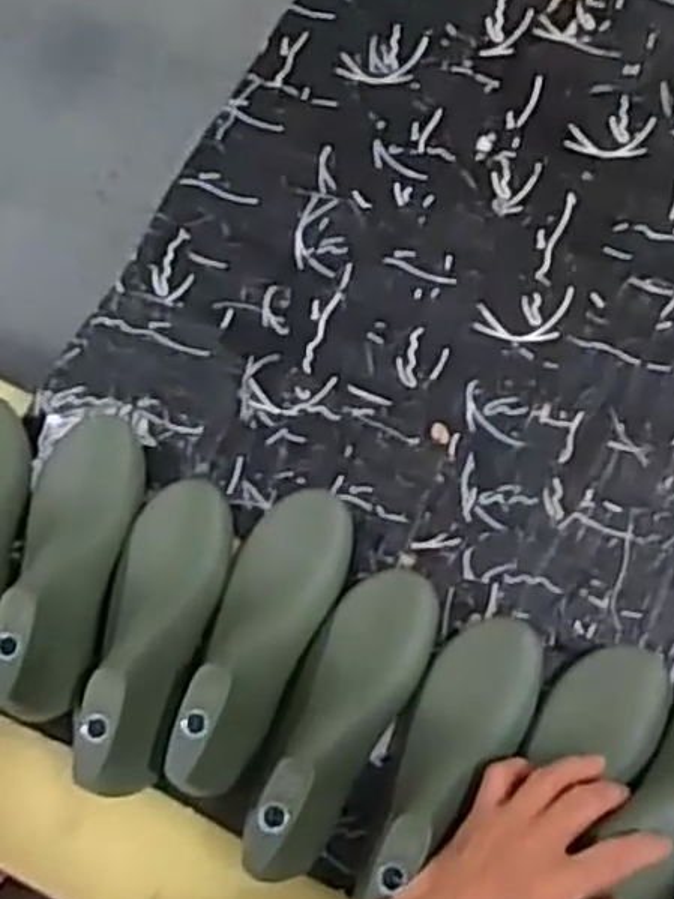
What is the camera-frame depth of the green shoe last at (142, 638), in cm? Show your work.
Edge pixels: (203, 480), (98, 794)
Real span across the view ≈ 20.1 cm
Apparent span = √((203 - 98)² + (794 - 480)²) = 331 px
Focal length ≈ 980 px
Depth = focal length · real span / apparent span = 980 · 20.1 / 331 = 59.5 cm
